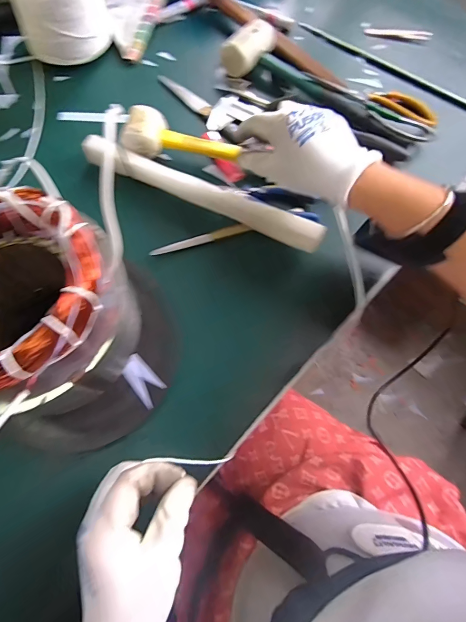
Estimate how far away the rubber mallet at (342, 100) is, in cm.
48.7
